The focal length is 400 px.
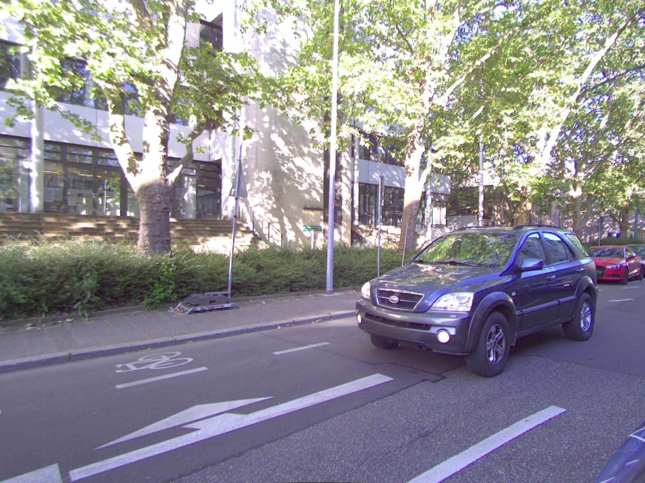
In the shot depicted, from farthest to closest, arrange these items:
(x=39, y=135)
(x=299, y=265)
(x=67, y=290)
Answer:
1. (x=39, y=135)
2. (x=299, y=265)
3. (x=67, y=290)

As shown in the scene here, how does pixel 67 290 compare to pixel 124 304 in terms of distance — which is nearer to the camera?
pixel 67 290

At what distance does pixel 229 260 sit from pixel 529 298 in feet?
21.9

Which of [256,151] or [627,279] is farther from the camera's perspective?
[256,151]

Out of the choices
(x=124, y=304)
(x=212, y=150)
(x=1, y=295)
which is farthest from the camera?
(x=212, y=150)

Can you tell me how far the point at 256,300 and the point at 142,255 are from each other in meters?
2.60

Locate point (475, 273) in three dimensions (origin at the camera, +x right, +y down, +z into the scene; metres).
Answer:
(1.81, 0.36, 4.77)

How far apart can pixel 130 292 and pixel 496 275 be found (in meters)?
6.52

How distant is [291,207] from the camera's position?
778 inches

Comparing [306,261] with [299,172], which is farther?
[299,172]

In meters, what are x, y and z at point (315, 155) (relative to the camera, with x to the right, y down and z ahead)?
(-0.35, -4.30, 20.68)

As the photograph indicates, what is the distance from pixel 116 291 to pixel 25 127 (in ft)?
45.6

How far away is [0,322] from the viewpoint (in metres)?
6.31

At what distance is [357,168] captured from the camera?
96.4 ft

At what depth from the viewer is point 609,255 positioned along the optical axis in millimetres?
15237

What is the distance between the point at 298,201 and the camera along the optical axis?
2004 cm

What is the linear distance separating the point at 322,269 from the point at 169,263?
4.35 metres

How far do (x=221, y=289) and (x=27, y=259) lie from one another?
3.57 m

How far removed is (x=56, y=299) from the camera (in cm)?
688

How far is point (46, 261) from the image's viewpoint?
7218 millimetres

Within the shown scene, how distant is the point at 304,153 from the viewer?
2022cm

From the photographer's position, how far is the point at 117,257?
7.78 m

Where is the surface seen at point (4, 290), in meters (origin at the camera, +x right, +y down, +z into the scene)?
(-5.02, 0.74, 6.31)
